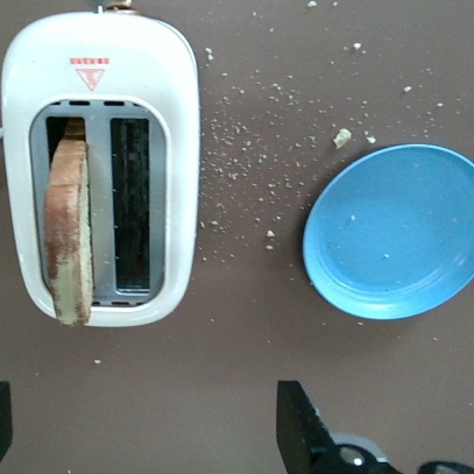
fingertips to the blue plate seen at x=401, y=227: 0.405 meters
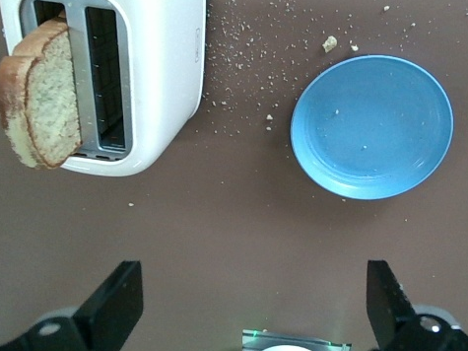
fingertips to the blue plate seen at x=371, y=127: 0.352 meters
